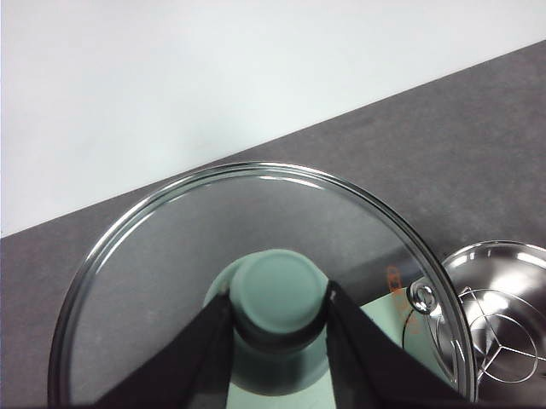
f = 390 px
Measured from the camera, the closer of the spot at pixel [331, 362] and the spot at pixel [167, 33] is the spot at pixel [331, 362].
The spot at pixel [6, 294] appears at a camera distance of 51.0cm.
Along the camera's viewing axis, the spot at pixel [41, 106] is 44.4cm out.
Of the spot at pixel [409, 88] and the spot at pixel [389, 355], nearest the camera position is the spot at pixel [389, 355].
The camera is separated from the spot at pixel [405, 190] by 55.5cm.
